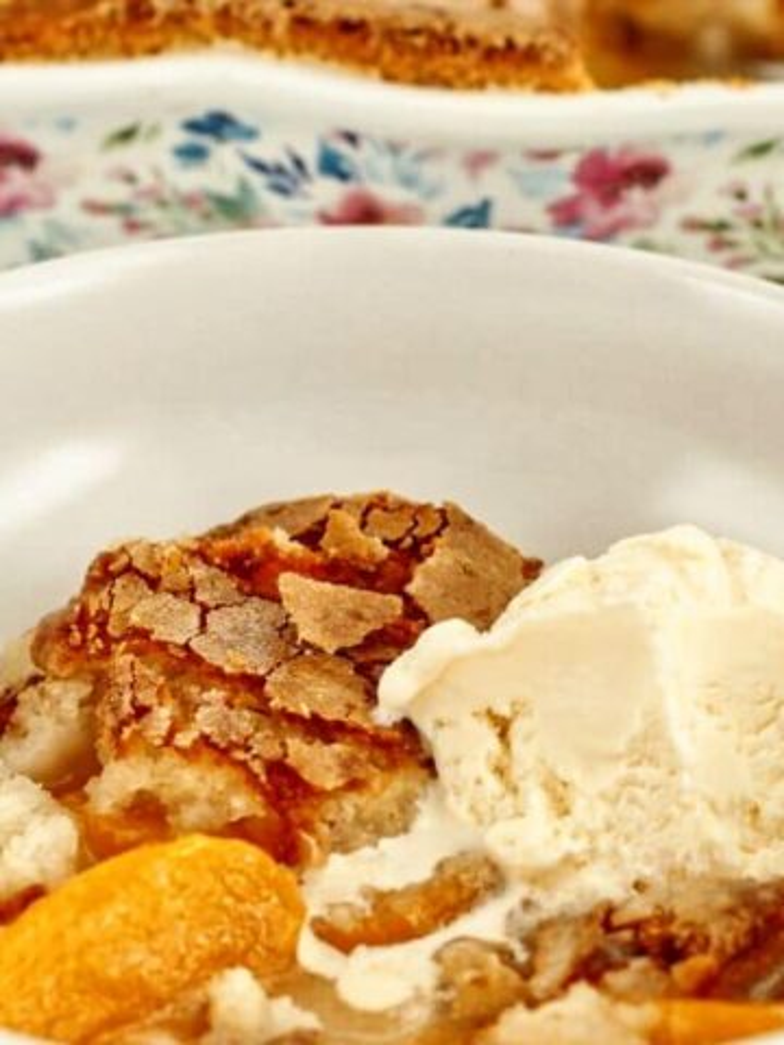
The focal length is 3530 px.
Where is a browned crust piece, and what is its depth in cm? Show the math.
Pixel: (266, 665)
Edge pixels: (88, 760), (510, 547)
Span in pixels = sqrt((510 - 88)**2 + (760 - 547)**2) = 473 px
Actual span ~ 5.8 cm
Depth = focal length * actual span / span in pixels = 3530 * 5.8 / 473 = 43.3 cm
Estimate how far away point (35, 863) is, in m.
0.412
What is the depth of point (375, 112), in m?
0.571
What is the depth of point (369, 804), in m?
0.417
